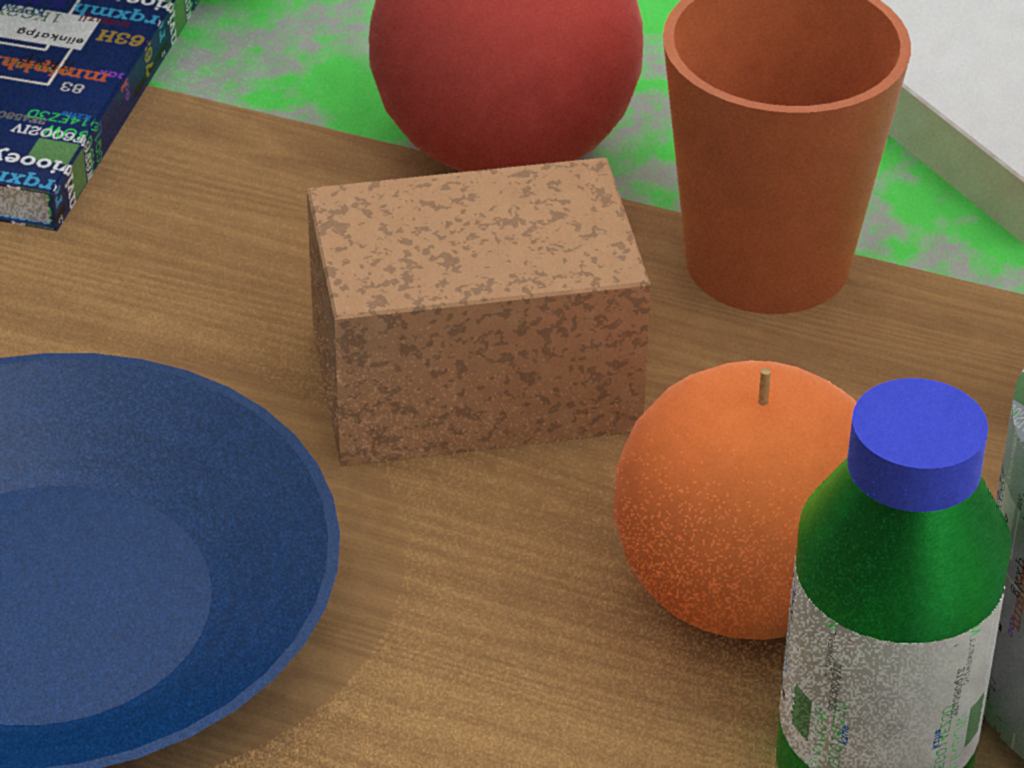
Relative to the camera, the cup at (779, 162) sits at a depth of 79.9cm.
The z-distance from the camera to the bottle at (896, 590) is 64.7cm.
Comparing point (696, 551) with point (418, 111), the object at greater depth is point (418, 111).
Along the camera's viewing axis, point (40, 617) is 74.4cm out.
